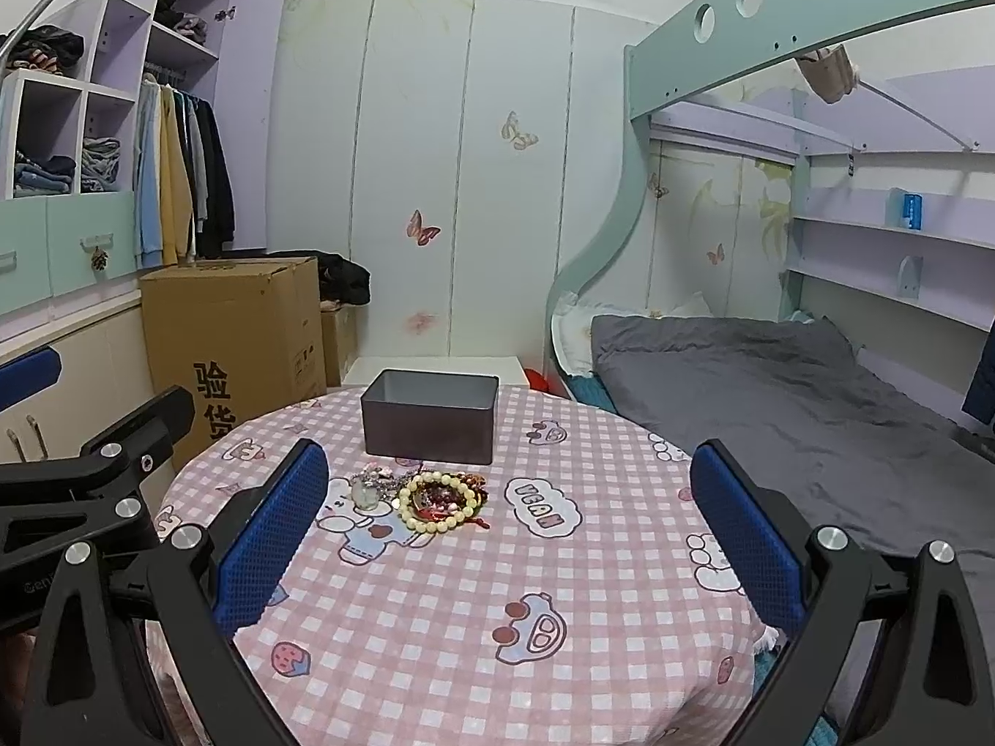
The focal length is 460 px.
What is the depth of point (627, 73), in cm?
154.8
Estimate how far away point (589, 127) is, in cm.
160.8
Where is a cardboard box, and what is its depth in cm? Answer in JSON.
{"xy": [340, 329], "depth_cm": 140.9}
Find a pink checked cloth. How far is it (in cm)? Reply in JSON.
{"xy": [575, 643], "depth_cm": 23.9}
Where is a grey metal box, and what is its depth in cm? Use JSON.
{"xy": [421, 415], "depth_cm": 45.3}
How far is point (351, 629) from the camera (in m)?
0.237
